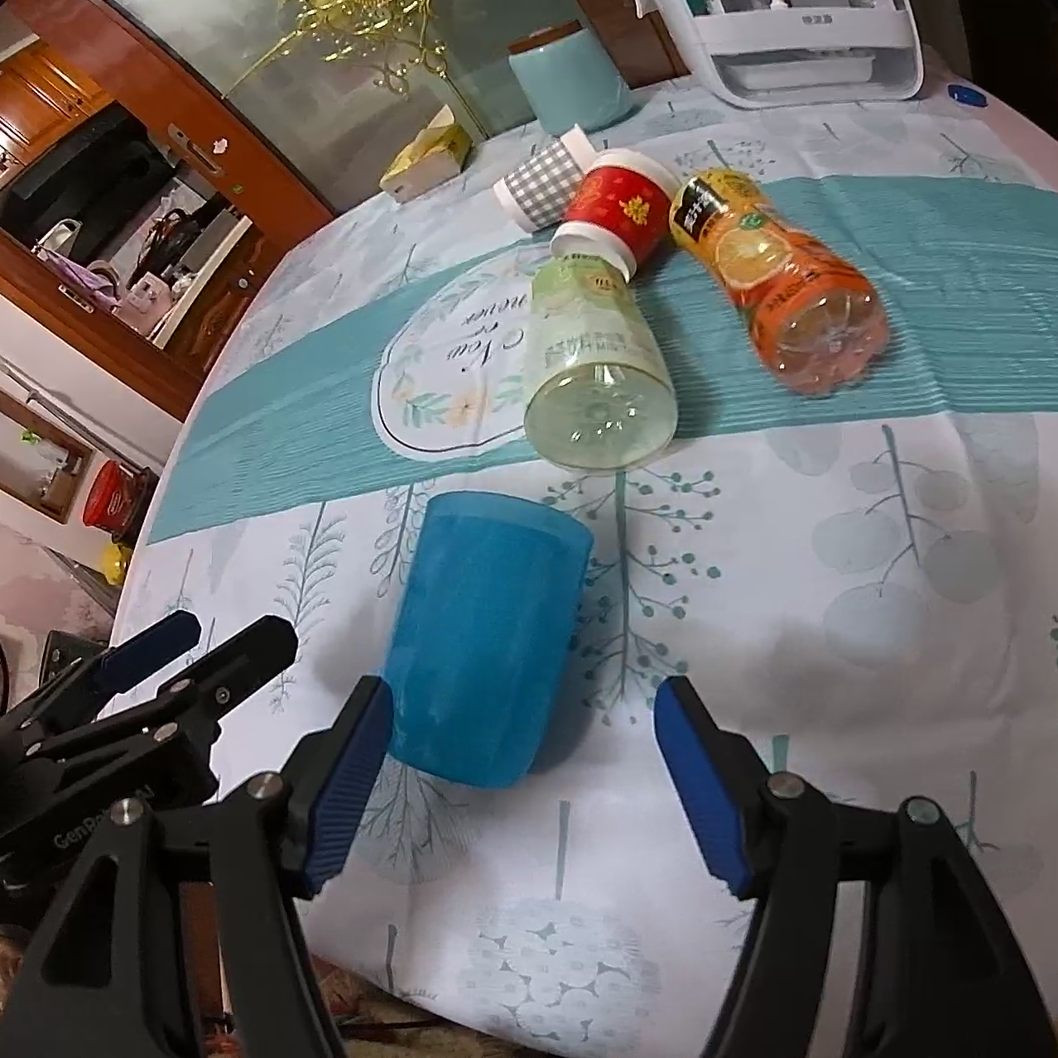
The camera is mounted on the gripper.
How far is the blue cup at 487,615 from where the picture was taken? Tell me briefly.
Maybe 6.7 inches.
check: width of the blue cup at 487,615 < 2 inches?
no
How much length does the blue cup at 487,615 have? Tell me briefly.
My estimate is 4.0 inches.
